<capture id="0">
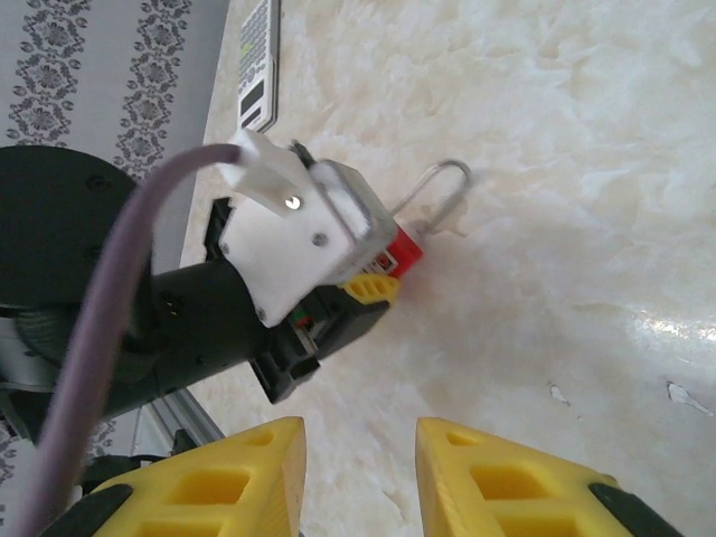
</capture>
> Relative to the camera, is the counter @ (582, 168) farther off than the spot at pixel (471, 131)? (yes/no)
no
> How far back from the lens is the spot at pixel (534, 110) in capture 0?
247 mm
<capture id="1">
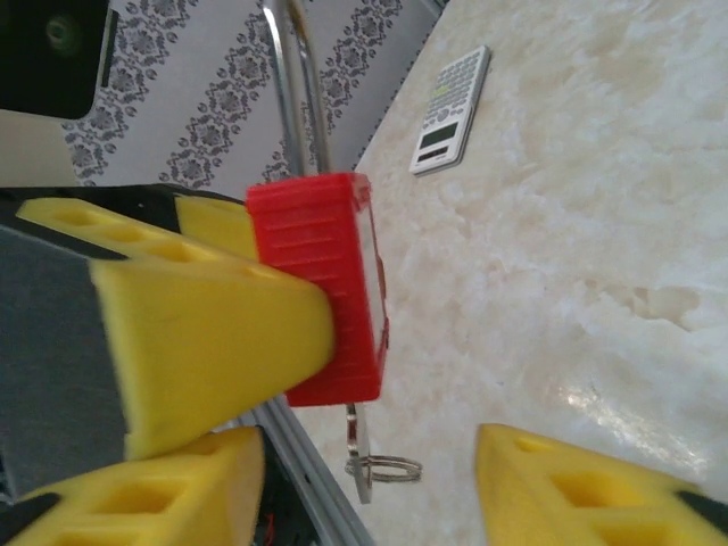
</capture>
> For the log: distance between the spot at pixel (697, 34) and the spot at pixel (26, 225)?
459 mm
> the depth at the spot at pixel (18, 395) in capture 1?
78 mm
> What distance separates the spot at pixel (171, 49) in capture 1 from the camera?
632 mm
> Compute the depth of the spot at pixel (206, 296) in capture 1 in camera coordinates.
73 mm
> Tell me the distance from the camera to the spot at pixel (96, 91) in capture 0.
657 mm
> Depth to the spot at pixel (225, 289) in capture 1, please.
74 mm
